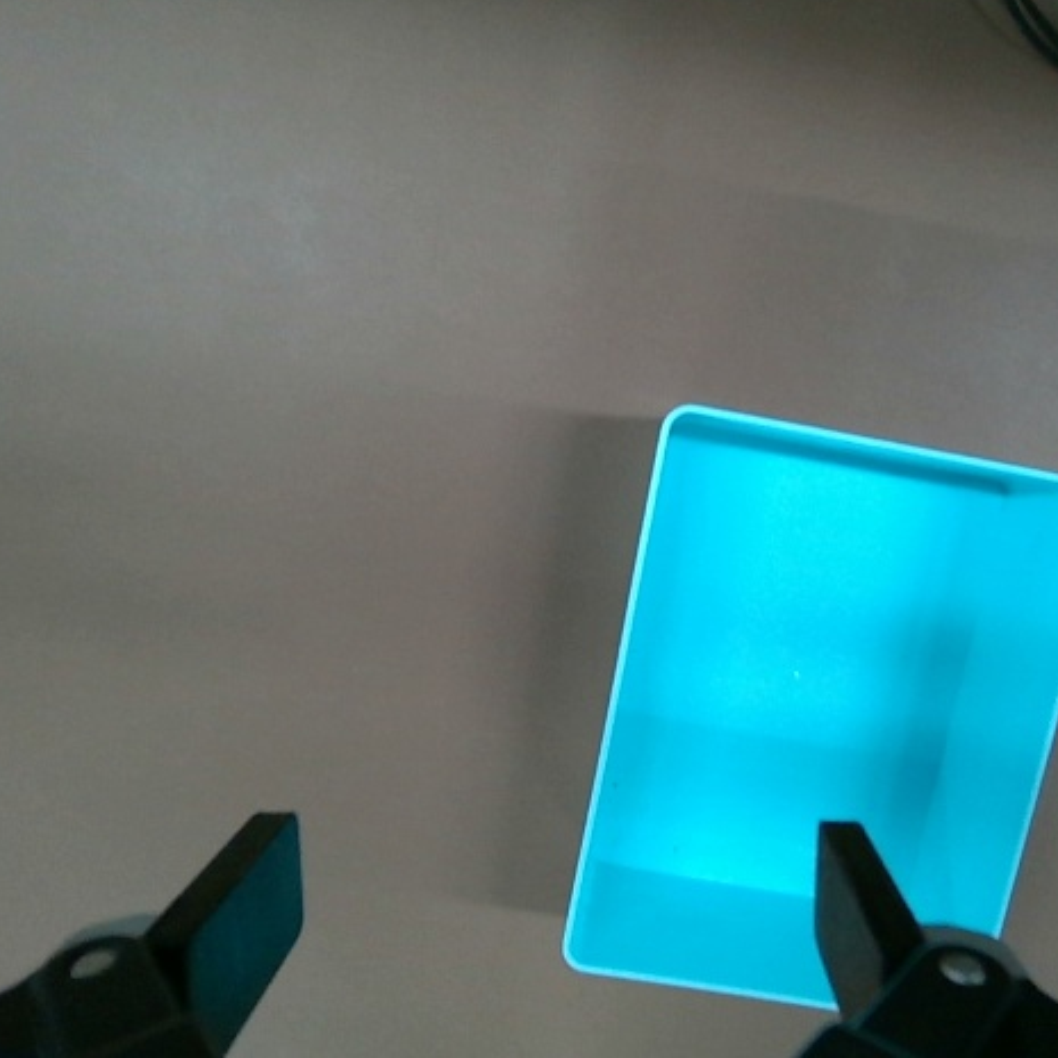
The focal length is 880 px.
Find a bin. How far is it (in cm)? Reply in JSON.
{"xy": [847, 717], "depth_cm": 57.8}
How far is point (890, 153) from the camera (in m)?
0.529
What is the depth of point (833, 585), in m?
0.566
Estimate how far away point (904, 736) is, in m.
0.581
